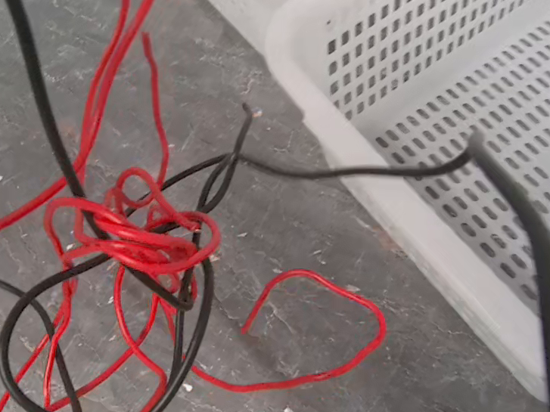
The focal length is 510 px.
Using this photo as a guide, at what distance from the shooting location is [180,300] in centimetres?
29.3

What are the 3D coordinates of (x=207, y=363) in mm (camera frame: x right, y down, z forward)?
(-41, 87, 294)

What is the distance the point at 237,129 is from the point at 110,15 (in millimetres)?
160

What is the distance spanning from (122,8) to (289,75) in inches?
9.33

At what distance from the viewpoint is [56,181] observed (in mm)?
352

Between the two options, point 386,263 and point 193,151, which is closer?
point 386,263

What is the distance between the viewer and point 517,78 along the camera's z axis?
391 mm

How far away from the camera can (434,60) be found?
381 millimetres

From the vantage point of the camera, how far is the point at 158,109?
0.383m

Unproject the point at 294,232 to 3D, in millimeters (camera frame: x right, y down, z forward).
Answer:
(12, 17, 335)

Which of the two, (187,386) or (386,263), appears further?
(386,263)

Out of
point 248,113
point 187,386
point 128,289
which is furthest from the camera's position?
point 248,113

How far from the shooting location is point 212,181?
35.3 cm

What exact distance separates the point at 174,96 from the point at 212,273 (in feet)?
0.469

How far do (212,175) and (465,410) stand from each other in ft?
0.682

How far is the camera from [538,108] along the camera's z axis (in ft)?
1.250

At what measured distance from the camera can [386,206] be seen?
224 mm

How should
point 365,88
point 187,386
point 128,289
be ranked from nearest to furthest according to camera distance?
point 187,386
point 128,289
point 365,88

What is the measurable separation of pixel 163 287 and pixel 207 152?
0.111 m

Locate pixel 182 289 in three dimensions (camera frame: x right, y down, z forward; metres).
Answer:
(-0.056, 0.047, 0.297)

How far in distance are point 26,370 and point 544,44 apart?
42.5 centimetres

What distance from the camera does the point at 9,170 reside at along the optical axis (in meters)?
0.357
